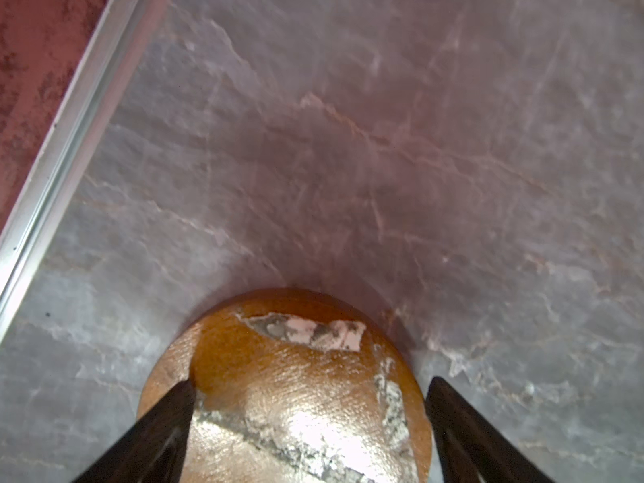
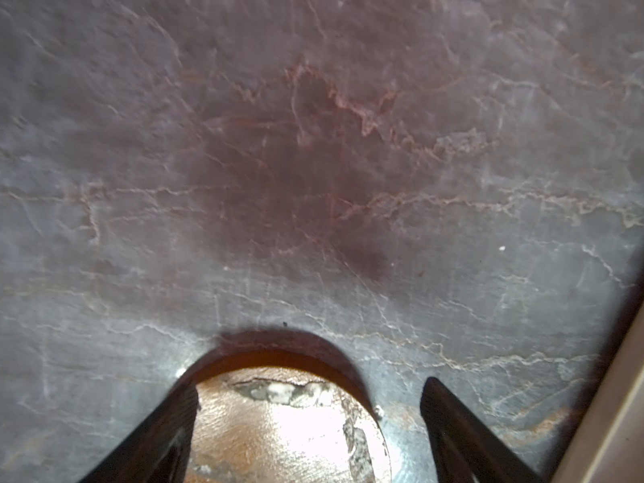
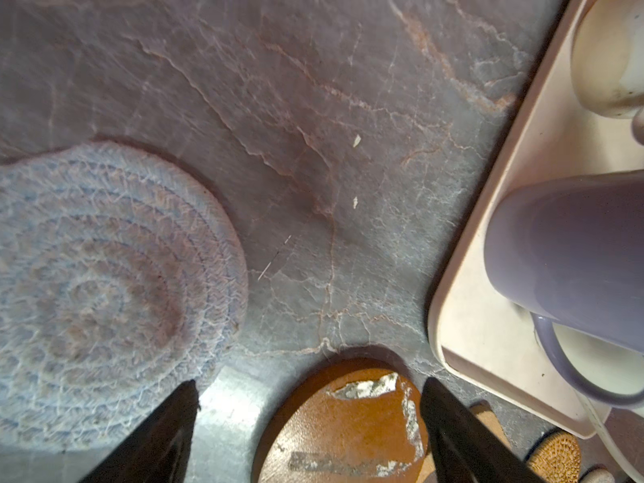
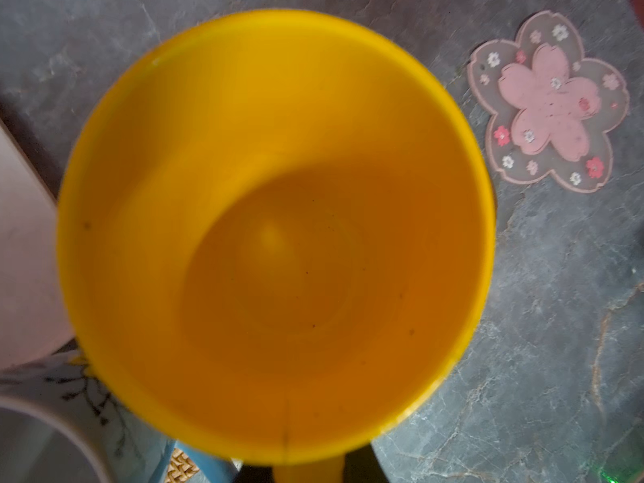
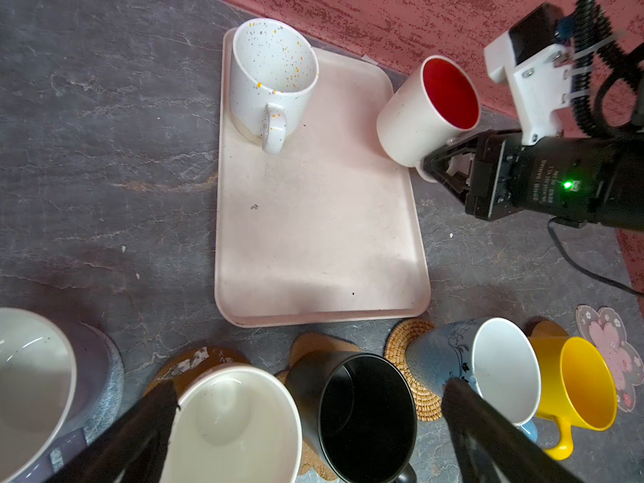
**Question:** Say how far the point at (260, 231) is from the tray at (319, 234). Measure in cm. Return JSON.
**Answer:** {"value_cm": 7.3}

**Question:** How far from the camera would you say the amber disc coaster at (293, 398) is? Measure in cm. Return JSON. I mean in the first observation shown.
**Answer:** {"value_cm": 9.2}

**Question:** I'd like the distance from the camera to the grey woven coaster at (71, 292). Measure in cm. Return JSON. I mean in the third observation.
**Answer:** {"value_cm": 9.8}

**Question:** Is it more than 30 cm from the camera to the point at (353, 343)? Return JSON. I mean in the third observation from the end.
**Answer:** {"value": false}

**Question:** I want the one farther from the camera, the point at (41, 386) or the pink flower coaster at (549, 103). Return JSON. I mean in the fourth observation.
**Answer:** {"value": "pink flower coaster at (549, 103)"}

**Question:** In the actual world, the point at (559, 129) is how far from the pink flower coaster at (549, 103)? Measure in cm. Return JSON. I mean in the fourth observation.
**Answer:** {"value_cm": 2.4}

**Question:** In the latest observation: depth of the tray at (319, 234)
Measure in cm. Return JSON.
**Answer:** {"value_cm": 34.1}

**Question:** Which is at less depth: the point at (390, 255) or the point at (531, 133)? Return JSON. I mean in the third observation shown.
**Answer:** {"value": "point at (390, 255)"}

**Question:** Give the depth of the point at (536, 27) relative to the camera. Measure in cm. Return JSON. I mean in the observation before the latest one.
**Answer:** {"value_cm": 25.3}

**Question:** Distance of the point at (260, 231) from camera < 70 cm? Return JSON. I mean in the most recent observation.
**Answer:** {"value": true}

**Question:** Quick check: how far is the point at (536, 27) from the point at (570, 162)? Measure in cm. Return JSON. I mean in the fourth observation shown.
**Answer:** {"value_cm": 11.8}

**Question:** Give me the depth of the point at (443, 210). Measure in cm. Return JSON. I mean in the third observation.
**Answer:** {"value_cm": 17.2}

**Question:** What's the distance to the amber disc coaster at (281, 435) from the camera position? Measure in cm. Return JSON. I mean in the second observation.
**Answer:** {"value_cm": 11.2}

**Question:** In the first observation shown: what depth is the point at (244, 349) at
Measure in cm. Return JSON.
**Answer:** {"value_cm": 9.0}

